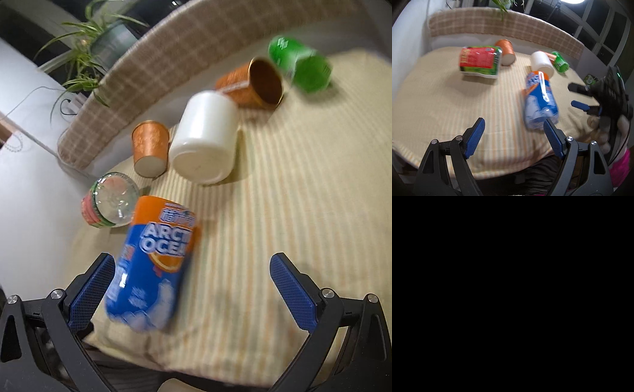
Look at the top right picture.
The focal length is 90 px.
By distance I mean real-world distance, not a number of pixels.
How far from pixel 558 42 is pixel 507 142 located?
1.754 feet

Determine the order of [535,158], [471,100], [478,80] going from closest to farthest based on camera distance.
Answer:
[535,158]
[471,100]
[478,80]

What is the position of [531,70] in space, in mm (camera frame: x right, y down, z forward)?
(65, -89, 324)

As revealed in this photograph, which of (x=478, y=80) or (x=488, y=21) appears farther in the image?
(x=488, y=21)

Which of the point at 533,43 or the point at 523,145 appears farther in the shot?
the point at 533,43

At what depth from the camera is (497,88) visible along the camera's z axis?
0.227 m

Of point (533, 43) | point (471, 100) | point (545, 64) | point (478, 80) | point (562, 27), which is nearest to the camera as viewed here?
point (471, 100)

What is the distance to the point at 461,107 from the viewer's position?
0.548ft

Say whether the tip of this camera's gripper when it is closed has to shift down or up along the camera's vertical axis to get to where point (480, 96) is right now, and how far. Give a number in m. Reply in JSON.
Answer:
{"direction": "up", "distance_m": 0.033}

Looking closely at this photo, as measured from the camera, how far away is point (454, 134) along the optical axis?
12.9cm

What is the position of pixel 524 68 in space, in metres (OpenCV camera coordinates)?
(0.039, -0.094, 0.320)

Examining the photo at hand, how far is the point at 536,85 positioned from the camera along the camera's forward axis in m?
0.181

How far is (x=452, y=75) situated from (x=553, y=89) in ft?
1.020

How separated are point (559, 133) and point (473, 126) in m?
0.090

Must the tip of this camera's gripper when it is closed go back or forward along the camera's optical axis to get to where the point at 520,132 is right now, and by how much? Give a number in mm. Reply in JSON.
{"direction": "forward", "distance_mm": 37}

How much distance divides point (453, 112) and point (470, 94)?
56 millimetres

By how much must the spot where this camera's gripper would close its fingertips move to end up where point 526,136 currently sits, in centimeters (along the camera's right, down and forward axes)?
(2.5, 4.3, 3.4)

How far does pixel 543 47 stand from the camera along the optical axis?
1.439 ft

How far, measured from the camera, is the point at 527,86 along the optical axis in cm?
20.0

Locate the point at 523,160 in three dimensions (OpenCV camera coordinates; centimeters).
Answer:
(2.0, 12.4, 14.4)

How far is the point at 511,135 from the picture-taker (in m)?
0.159

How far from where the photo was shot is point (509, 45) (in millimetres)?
283

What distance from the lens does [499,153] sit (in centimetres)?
13.2

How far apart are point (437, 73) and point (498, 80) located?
0.625ft

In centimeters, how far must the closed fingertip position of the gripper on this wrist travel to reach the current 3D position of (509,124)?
4.8

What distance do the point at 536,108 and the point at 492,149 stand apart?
10.0 centimetres

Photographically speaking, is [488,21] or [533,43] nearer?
[488,21]
